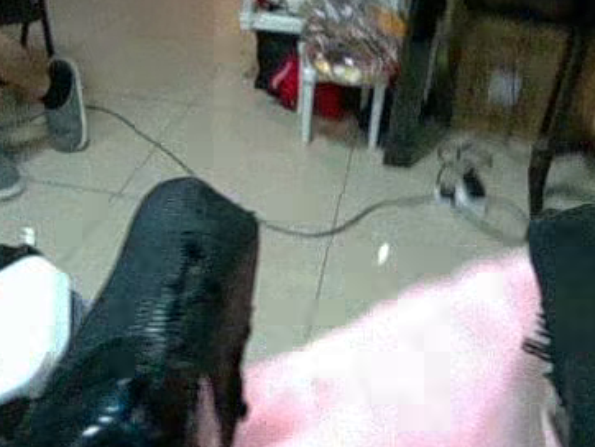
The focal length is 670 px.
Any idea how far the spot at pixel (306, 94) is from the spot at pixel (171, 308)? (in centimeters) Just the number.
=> 174.3
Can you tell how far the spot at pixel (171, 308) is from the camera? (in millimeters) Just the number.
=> 68
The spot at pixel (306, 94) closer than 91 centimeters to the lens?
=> No
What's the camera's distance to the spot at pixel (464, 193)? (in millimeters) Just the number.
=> 1598
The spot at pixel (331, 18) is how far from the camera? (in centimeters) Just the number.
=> 160.7
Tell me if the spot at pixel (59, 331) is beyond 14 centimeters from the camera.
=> Yes
